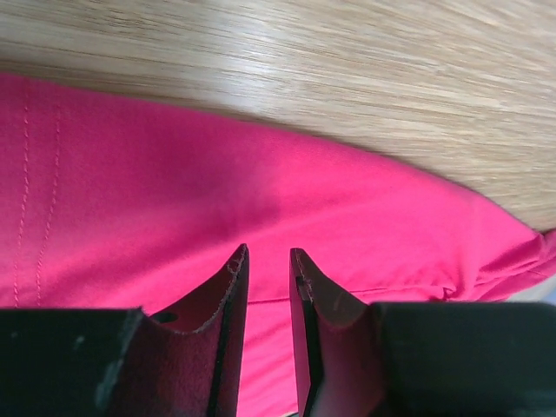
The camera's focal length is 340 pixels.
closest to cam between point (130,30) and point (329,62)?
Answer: point (130,30)
